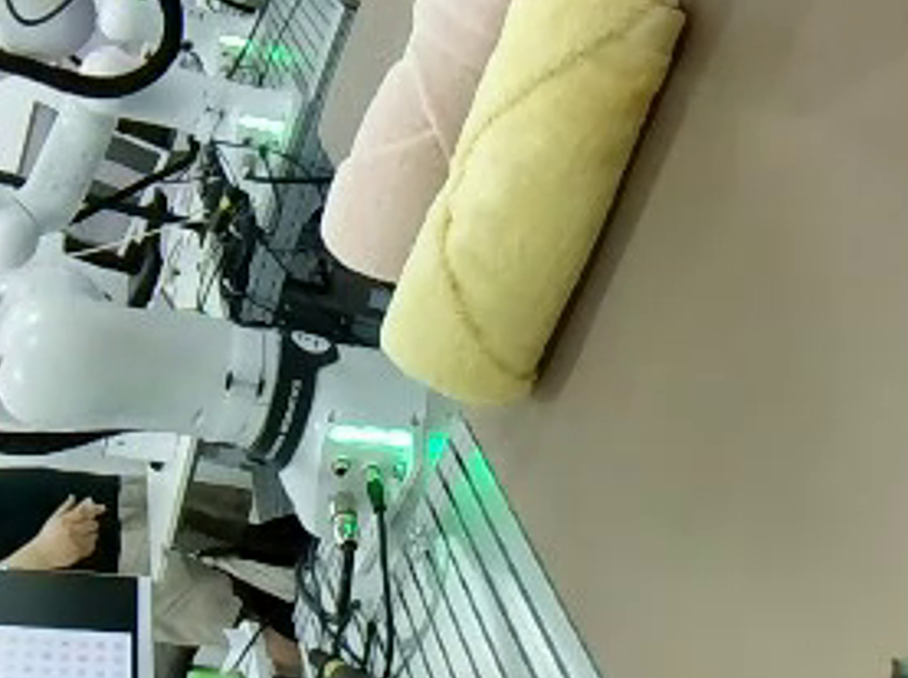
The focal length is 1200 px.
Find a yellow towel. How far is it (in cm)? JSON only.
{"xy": [581, 54], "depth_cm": 50.1}
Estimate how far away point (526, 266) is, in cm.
53.9
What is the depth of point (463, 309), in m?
0.55
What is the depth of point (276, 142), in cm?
209.1
